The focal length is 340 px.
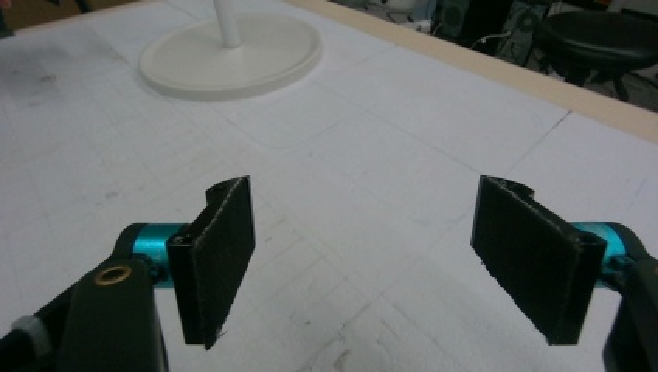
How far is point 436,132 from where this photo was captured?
28.5 cm

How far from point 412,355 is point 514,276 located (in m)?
0.10

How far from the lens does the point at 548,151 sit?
0.868ft

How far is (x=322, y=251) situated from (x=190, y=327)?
5.45 inches

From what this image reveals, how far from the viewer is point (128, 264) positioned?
0.213ft

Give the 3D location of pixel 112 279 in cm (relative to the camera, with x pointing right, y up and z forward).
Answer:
(-4.0, -1.7, 6.2)

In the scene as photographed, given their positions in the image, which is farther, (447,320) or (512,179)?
(512,179)

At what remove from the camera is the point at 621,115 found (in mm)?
295

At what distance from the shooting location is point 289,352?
166 mm

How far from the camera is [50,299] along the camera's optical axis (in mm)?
189

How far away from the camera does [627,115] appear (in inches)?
11.59

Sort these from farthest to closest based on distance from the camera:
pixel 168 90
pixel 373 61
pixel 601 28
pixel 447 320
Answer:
pixel 601 28 → pixel 373 61 → pixel 168 90 → pixel 447 320

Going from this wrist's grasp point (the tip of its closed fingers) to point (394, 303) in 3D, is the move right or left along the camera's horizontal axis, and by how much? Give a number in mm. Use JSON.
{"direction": "right", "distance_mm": 27}

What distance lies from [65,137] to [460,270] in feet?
1.11

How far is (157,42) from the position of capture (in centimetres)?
41.3

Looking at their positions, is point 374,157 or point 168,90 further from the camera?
point 168,90

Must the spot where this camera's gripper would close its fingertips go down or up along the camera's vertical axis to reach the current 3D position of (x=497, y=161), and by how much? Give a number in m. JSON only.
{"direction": "up", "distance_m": 0.025}

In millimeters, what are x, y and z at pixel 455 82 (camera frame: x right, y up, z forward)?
(129, 105, 342)

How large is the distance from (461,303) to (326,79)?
0.26 meters

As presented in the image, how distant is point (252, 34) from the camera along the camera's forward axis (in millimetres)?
420

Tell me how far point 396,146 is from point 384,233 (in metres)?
0.09

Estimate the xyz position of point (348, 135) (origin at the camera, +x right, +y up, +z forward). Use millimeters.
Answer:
(17, 42, 286)

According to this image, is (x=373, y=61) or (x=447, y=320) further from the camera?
(x=373, y=61)

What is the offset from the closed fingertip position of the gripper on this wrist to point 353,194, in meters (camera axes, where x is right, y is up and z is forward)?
(0.008, 0.000, 0.126)

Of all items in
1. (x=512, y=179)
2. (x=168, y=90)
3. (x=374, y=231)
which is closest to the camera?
(x=374, y=231)

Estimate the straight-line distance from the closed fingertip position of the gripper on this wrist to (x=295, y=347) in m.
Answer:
0.10

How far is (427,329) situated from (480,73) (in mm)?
288
